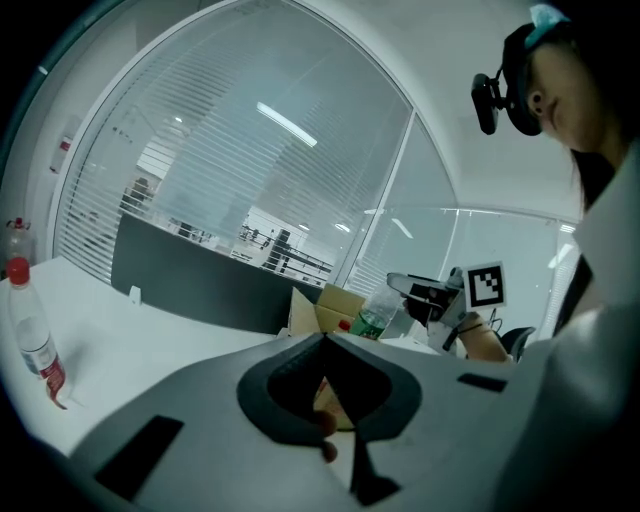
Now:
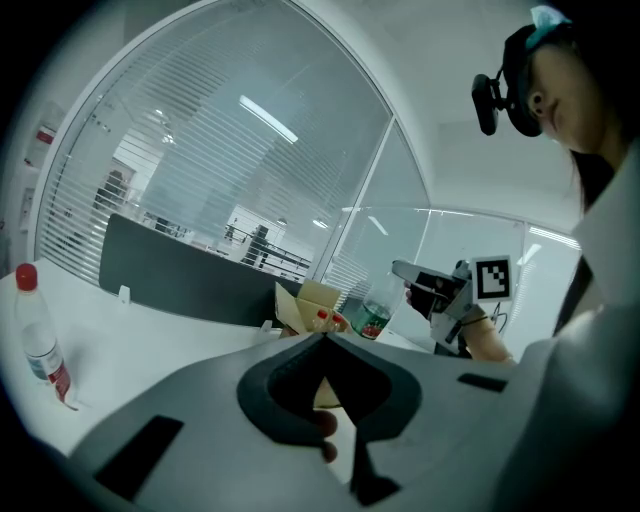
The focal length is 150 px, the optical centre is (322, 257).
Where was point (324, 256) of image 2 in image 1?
[347, 260]
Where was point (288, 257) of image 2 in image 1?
[310, 261]
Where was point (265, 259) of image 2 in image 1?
[287, 263]
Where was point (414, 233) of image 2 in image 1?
[442, 236]
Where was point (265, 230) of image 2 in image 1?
[287, 234]
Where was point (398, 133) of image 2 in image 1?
[419, 131]
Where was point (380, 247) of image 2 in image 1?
[406, 251]
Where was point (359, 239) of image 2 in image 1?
[384, 243]
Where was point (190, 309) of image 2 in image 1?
[205, 313]
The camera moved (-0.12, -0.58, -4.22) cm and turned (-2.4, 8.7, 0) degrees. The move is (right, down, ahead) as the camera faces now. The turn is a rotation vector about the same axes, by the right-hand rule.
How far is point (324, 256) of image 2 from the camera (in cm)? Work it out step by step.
In image 1: (347, 260)
Lens distortion: small
Without the rotation = (347, 260) rotated by (2.4, -8.7, 0) degrees = (324, 254)
Shift in y = 254 - 256 = -2 px, too small to triangulate
Estimated depth ≈ 79.2 cm
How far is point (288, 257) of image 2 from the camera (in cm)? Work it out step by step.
In image 1: (310, 261)
Lens distortion: small
Without the rotation = (310, 261) rotated by (2.4, -8.7, 0) degrees = (287, 255)
Shift in y = 255 - 257 = -2 px, too small to triangulate
Estimated depth ≈ 66.9 cm
